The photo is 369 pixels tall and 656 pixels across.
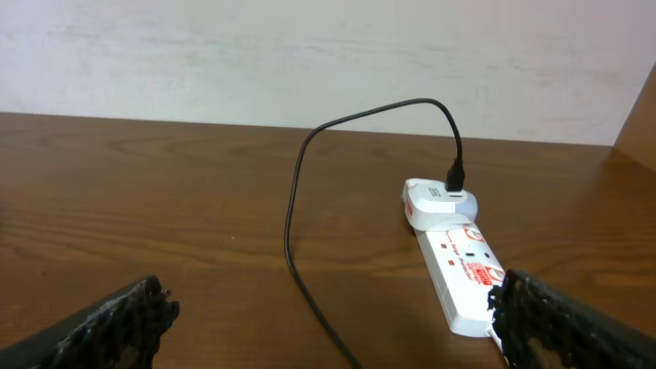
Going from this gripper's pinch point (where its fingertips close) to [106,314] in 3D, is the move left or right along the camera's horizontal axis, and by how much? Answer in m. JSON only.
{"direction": "left", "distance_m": 0.048}

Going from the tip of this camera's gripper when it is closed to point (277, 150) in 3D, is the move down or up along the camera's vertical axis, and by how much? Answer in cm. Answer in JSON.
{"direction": "up", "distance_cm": 8.6}

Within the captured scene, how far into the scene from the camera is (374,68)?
22.02 inches

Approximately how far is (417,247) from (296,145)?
0.900 feet

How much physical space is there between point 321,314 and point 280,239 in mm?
101

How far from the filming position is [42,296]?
0.276 m

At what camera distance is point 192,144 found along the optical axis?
1.739ft

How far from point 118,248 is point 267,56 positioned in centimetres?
37.0

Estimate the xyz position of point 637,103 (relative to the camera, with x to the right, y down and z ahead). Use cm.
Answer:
(54.7, -14.0, 57.8)

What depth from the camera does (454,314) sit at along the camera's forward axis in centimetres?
26.5

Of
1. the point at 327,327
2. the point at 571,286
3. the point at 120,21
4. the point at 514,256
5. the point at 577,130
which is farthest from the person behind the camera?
the point at 577,130

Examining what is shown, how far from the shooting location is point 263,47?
0.544 metres

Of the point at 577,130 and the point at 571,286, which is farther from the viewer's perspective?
the point at 577,130

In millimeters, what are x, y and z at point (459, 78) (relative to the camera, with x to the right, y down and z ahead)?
(231, -178, 567)

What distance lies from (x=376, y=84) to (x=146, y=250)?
43.3cm

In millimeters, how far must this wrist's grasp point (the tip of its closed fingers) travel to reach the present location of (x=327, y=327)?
186

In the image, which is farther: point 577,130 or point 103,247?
point 577,130

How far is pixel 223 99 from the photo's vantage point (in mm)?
587

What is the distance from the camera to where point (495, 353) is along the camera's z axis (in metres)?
0.252

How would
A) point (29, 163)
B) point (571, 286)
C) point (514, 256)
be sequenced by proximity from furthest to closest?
point (29, 163), point (514, 256), point (571, 286)

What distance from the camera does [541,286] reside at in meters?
0.080

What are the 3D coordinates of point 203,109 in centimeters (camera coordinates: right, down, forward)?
(-21.8, -13.2, 59.5)

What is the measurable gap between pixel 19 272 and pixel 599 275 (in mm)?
552

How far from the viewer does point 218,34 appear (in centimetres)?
53.3

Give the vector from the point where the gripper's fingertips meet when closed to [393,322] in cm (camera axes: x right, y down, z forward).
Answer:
(5.6, 8.0, 17.7)

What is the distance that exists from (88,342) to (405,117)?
59.1 centimetres

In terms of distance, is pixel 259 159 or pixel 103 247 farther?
pixel 259 159
